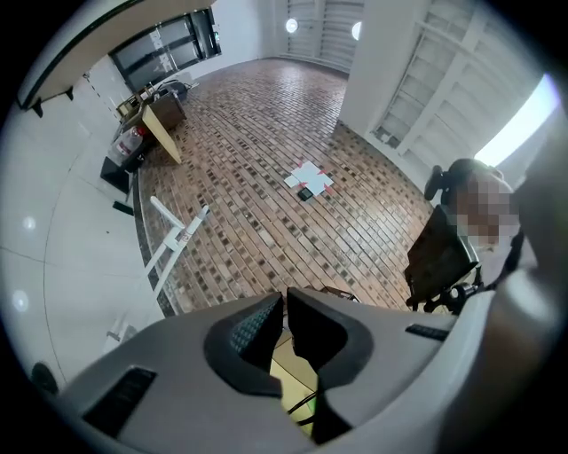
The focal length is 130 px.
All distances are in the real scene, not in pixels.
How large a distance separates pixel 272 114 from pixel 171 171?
131.8 centimetres

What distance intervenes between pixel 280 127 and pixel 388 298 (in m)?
1.83

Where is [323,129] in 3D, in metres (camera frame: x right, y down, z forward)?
(0.414, -1.027, 1.248)

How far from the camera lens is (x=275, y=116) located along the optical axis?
1342 millimetres

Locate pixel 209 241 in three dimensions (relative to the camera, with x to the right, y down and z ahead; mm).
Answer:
(-533, 123, 871)

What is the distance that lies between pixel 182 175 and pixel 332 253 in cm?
149.7

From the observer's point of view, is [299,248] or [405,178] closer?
[299,248]

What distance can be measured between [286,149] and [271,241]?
0.86m

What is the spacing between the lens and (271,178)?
1.03 metres

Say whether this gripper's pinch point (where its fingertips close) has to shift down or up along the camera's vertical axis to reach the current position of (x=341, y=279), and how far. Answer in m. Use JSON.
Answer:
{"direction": "down", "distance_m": 0.303}

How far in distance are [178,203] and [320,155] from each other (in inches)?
52.26

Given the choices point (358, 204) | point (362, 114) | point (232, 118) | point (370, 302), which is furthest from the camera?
point (232, 118)

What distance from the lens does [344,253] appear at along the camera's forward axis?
838 millimetres

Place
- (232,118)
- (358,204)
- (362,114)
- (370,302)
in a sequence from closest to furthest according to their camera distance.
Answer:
(370,302), (358,204), (362,114), (232,118)

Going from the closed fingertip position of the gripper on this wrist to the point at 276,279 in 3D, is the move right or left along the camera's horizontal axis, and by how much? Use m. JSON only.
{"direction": "left", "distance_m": 0.063}

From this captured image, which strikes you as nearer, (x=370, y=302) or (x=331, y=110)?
(x=370, y=302)

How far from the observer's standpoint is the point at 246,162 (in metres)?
1.09

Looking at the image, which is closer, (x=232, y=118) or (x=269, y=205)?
(x=269, y=205)

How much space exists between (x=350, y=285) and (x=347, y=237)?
32.6 cm

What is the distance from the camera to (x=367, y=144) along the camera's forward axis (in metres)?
1.19

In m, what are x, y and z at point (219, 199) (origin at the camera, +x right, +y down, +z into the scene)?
(-0.513, -0.191, 0.977)

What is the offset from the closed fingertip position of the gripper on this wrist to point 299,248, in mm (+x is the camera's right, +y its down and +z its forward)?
(84, 105, 744)

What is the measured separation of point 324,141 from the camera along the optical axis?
1.18 m

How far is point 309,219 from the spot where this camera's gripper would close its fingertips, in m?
0.83

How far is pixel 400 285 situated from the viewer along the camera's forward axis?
0.75 m

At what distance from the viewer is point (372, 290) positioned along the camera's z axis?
0.75 m

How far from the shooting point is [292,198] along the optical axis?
38.23 inches
